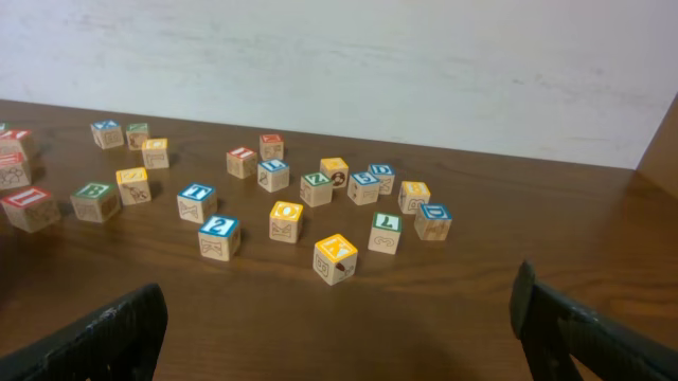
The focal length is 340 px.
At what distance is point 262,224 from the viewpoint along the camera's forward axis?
1.256 feet

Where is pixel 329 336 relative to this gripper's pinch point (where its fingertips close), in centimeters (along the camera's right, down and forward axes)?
(-0.4, 8.3, 17.9)

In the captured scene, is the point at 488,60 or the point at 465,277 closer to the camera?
the point at 465,277

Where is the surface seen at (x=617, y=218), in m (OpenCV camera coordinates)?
(0.388, 0.041, 0.469)

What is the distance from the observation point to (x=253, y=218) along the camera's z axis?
39.2cm

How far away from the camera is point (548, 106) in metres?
0.58

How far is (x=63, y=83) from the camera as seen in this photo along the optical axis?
0.59 metres

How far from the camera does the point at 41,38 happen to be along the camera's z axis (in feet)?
1.81

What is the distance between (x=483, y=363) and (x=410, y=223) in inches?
6.98

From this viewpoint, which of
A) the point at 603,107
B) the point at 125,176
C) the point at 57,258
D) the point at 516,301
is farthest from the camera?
the point at 603,107

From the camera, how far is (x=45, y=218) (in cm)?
34.2

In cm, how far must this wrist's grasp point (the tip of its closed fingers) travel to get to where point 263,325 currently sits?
20.4

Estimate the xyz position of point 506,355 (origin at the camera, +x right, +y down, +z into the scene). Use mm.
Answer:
(137, 133, 272)

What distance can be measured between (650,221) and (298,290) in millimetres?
500

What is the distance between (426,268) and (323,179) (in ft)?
0.52

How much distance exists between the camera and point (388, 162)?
1.801 ft

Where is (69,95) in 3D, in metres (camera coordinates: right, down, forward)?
(-0.468, -0.164, 0.598)

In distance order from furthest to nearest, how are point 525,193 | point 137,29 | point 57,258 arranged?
point 137,29 → point 525,193 → point 57,258

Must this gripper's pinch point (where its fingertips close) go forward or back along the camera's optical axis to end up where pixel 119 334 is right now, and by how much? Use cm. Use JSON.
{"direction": "back", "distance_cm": 2.2}

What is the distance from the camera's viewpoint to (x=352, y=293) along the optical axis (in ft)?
1.02

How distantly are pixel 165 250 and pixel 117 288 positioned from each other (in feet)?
0.18

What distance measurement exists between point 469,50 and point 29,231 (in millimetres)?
610

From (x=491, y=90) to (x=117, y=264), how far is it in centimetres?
57.5

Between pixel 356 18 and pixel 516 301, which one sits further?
pixel 356 18

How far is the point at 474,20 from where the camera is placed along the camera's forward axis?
0.52 m

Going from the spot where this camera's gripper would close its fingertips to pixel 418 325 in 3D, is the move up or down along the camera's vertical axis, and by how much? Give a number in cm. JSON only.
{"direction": "down", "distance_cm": 8.0}

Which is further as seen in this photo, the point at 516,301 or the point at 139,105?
the point at 139,105
